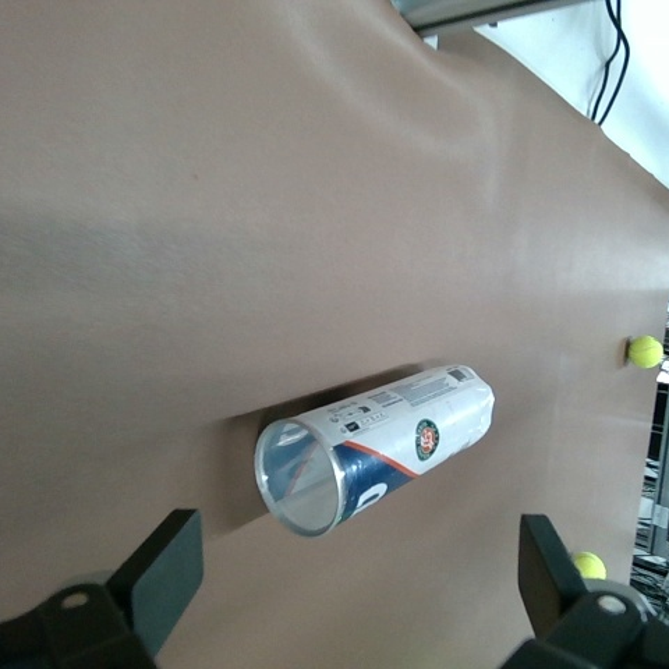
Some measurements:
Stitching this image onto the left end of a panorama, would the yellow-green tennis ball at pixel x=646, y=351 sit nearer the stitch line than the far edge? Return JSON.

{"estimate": "yes"}

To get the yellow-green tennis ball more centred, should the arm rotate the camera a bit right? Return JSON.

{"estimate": "yes"}

